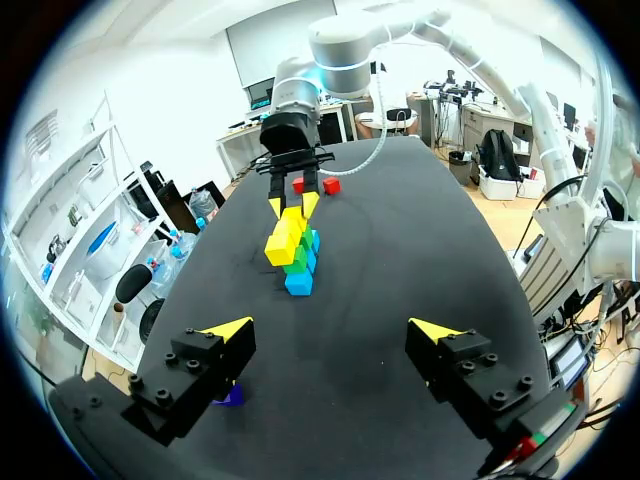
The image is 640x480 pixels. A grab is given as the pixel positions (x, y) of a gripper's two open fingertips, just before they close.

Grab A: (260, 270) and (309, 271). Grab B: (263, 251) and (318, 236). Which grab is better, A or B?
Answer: B

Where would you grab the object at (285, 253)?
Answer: [[272, 230], [323, 222]]

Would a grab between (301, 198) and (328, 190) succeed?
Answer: No

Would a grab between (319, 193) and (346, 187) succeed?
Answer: Yes

